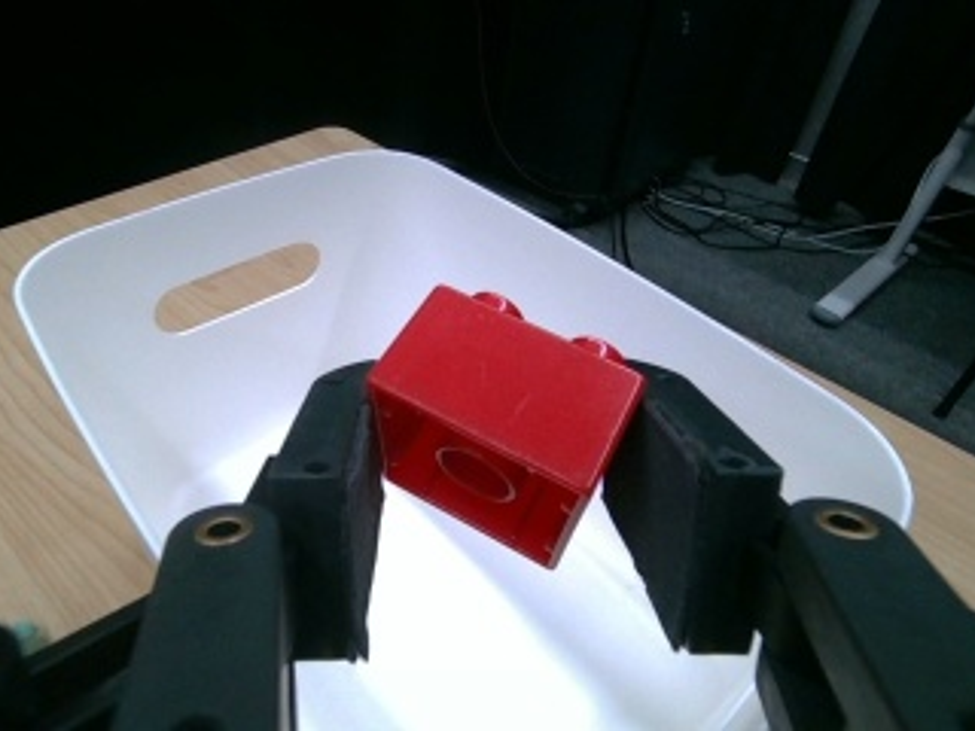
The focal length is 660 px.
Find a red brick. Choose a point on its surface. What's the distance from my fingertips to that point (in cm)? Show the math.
Where the fingertips would meet: pixel (493, 404), depth ~ 11.2 cm
Red brick: pixel (504, 421), depth ~ 8.6 cm
Forward = object depth - fingertip depth = 8.6 - 11.2 = -2.6 cm
Right of the fingertips ~ -0.1 cm
Down from the fingertips ~ 0.1 cm
Distance = sqrt(forward**2 + right**2 + down**2) = sqrt((-2.6)**2 + (-0.1)**2 + 0.1**2) = 2.6 cm
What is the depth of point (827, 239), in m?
1.840
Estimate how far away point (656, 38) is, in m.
1.428
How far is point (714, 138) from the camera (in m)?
2.064
